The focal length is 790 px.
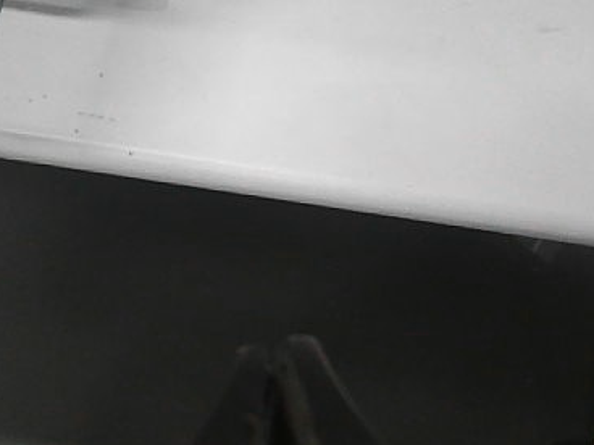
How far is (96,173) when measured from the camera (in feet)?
1.445

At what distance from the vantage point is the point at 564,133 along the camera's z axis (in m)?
0.438

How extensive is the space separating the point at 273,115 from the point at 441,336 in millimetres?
773

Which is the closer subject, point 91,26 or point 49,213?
point 91,26

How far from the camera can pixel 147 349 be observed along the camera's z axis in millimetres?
1117

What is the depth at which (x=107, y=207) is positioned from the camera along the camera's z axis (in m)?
1.195

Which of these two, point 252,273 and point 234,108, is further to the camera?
point 252,273

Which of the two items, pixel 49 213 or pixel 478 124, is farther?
pixel 49 213

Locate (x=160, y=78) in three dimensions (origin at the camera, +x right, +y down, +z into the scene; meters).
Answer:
(-0.076, -0.080, 0.436)

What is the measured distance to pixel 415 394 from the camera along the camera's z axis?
1107 mm

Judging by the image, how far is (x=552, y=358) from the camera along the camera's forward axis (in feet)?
3.711

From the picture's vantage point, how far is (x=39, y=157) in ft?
1.357

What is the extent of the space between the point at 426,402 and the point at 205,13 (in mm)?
776

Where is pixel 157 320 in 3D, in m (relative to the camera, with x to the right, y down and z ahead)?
(-0.199, 0.139, 1.133)

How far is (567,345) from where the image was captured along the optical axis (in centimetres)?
113.9

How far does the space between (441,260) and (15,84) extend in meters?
0.852

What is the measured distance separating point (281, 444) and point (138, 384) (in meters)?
1.051

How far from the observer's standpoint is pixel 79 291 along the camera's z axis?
45.06 inches

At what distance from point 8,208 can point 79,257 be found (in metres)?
0.138

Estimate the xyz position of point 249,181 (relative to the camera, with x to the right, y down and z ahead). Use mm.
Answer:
(-25, -22, 417)

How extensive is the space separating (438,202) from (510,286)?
799 millimetres
